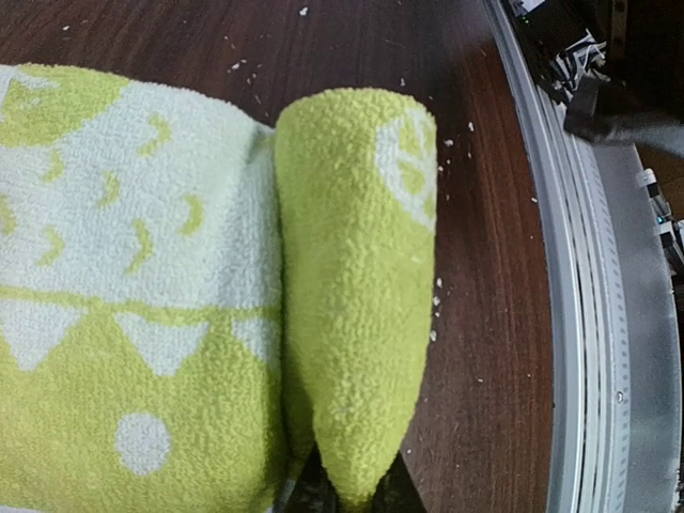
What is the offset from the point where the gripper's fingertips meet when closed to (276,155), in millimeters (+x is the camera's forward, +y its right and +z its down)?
(1, -22, -84)

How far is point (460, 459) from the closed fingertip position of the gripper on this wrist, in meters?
0.07

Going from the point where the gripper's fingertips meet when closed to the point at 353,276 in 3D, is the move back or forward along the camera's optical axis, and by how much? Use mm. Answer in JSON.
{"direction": "back", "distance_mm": 18}

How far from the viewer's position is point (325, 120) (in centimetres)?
8.3

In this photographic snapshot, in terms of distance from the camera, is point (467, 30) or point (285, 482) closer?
point (285, 482)

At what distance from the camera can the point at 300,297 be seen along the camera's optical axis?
8.2cm

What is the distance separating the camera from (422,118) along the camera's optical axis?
0.292 ft

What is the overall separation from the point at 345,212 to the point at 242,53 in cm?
9.6

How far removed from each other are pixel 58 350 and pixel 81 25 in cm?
11.8

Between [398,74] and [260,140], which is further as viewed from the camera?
[398,74]

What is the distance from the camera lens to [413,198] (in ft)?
0.28

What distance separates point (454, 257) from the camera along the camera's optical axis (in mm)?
158

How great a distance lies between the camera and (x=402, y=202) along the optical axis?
0.08m

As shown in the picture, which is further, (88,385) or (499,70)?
(499,70)

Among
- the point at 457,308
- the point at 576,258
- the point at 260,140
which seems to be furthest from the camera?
the point at 576,258

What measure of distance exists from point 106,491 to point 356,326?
0.07 meters

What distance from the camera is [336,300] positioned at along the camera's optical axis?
2.93 inches

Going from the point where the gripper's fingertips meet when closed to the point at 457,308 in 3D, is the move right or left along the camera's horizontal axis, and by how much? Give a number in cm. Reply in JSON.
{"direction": "right", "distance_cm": 4.6}

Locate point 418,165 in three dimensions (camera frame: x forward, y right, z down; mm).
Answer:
(87, 17, -26)

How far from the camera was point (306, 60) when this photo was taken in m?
0.14

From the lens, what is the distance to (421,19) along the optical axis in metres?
0.21

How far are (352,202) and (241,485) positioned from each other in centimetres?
7.4

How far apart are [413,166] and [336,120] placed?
0.86 inches

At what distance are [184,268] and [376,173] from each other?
0.05 meters

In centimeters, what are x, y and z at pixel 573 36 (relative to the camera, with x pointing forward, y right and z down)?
(29.5, 25.0, -25.9)

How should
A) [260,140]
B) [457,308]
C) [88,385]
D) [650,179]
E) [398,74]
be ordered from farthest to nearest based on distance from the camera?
[650,179] → [398,74] → [457,308] → [260,140] → [88,385]

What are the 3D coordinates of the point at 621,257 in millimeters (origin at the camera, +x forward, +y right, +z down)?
(316, 294, -11)
